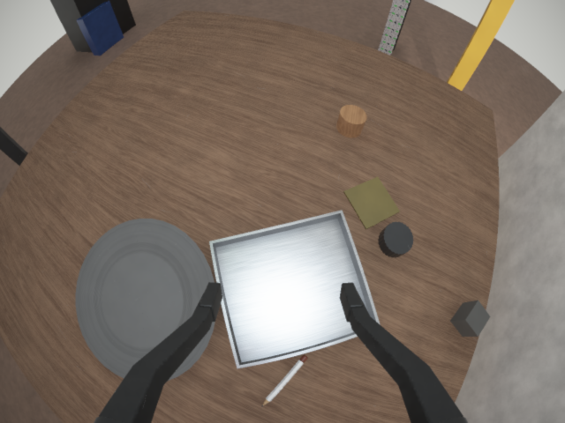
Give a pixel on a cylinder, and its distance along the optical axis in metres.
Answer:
[350,121], 0.445 metres

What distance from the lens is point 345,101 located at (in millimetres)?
522

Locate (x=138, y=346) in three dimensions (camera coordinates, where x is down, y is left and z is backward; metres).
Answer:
(0.212, 0.226, -0.316)

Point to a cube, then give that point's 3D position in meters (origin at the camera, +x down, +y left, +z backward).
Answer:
(470, 318), at (0.169, -0.298, -0.302)

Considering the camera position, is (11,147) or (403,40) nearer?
(11,147)

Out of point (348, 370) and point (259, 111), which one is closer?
point (348, 370)

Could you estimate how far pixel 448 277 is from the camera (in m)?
0.372

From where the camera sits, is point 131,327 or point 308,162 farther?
point 308,162

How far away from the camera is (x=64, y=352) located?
0.297m

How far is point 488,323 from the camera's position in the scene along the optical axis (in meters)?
0.454

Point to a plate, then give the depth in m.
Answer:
(139,292), 0.352 m

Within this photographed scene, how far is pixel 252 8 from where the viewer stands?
1.959m

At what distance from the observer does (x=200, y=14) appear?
28.51 inches

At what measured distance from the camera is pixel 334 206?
42.0 centimetres

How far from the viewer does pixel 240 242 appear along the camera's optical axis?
39.0 cm

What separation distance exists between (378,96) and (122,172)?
1.943 feet

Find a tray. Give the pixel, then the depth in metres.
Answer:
[288, 287], 0.364 metres

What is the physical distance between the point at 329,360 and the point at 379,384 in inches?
3.61

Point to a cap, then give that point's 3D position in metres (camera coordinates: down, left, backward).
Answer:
(395, 240), at (0.045, -0.178, -0.372)

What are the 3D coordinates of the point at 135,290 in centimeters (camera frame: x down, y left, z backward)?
(12.8, 23.7, -35.2)

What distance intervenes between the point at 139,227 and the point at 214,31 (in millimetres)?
666

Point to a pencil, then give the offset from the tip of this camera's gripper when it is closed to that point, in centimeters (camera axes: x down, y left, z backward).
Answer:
[285, 380], offset (19.0, -0.5, -15.9)

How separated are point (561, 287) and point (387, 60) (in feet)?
2.377
